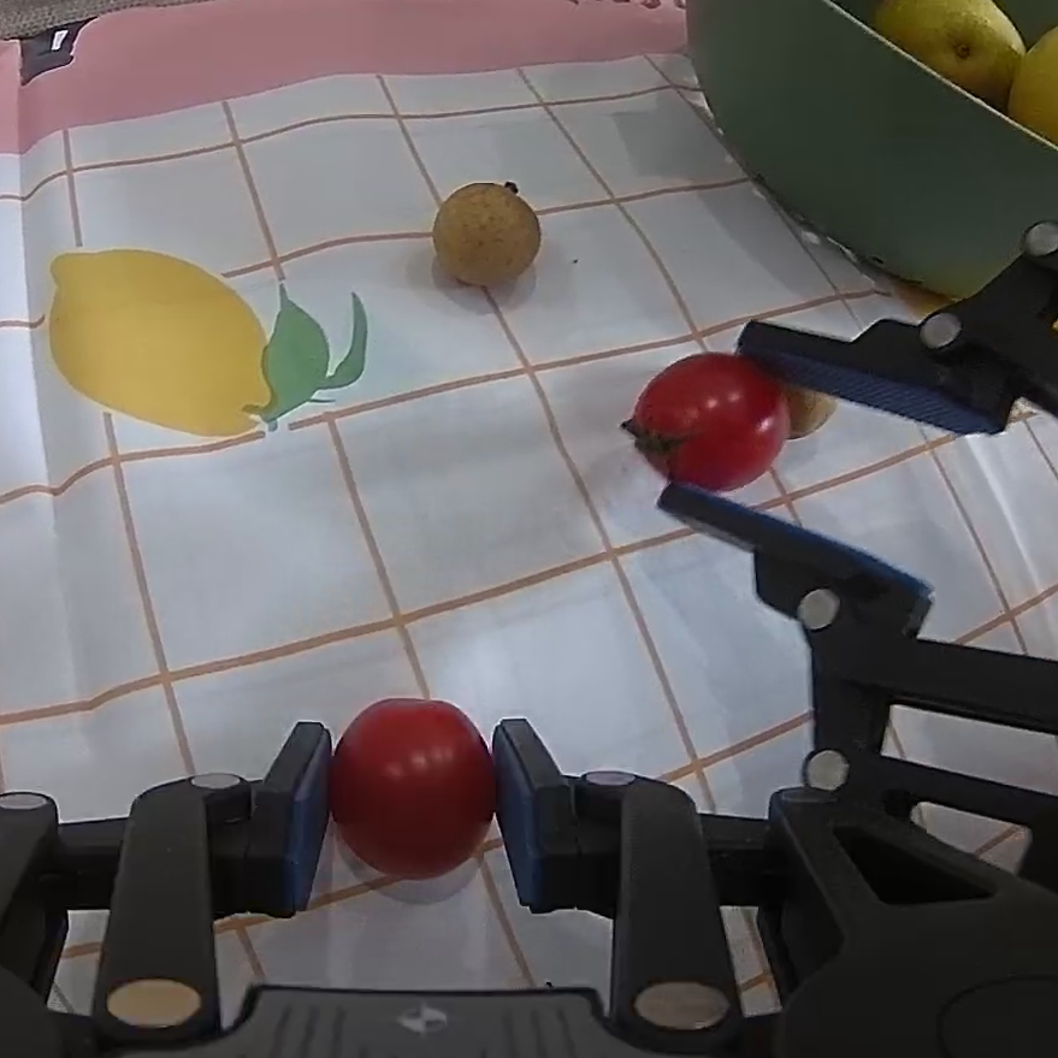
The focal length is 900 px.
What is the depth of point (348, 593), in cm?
18.1
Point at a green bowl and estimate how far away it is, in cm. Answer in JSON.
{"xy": [814, 86], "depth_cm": 18.6}
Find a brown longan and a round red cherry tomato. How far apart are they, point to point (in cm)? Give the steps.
Brown longan: at (484, 235), depth ≈ 20.4 cm
Round red cherry tomato: at (409, 786), depth ≈ 13.5 cm
Offset in the image plane ≈ 11.0 cm
Depth offset = 20.4 − 13.5 = 6.9 cm
Total distance = √(offset in the image plane² + depth offset²) = √(11.0² + 6.9²) = 13.0 cm
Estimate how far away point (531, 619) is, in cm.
18.4
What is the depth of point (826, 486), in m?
0.203
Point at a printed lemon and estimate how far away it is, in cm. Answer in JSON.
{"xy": [152, 353], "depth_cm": 20.0}
